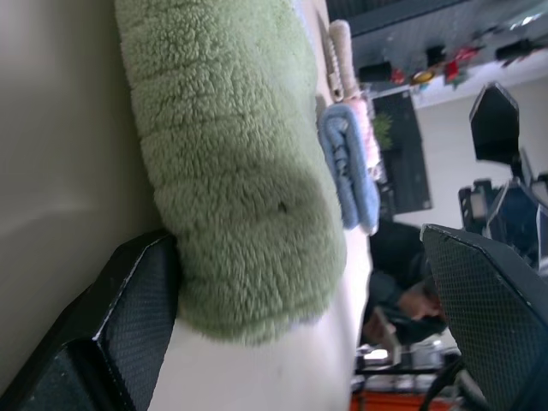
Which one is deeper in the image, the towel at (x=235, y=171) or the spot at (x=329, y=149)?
The spot at (x=329, y=149) is deeper.
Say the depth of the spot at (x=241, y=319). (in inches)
I'd say 3.1 in.
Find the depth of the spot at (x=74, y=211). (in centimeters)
Its depth is about 6.8 cm.
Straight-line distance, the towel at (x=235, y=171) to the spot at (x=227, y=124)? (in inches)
Approximately 0.4 in.
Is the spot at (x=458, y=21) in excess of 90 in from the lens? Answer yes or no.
No.
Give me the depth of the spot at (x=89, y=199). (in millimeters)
72 mm or so.
